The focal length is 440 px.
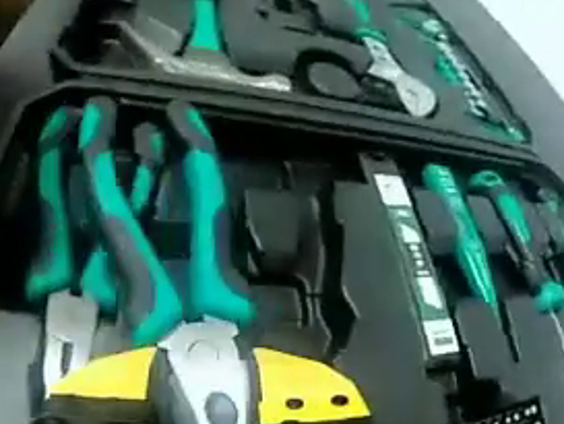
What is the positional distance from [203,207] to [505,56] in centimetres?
53.5

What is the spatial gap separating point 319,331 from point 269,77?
15.3 centimetres

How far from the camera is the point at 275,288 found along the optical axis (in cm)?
18.1

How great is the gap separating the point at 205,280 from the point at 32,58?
20.6 centimetres

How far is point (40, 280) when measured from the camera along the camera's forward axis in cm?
13.5

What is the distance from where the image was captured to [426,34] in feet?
1.288

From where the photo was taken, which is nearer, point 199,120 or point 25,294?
point 25,294

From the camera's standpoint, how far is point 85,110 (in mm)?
182

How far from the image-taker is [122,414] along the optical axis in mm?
77

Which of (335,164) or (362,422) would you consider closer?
(362,422)

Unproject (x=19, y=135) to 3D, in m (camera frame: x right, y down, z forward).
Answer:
(-0.114, -0.031, 0.165)

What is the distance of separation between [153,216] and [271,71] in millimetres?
133

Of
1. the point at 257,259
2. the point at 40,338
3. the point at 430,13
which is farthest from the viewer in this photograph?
the point at 430,13

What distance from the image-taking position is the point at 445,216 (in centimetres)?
22.9

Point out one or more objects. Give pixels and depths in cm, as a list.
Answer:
- open toolbox (13,240): 14.2 cm
- wrench (381,71): 30.1 cm
- hammer (193,52): 24.7 cm

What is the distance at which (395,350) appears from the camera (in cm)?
16.8

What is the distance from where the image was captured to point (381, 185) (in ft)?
0.746

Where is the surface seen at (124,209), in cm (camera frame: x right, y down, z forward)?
(-5.6, 0.0, 15.0)
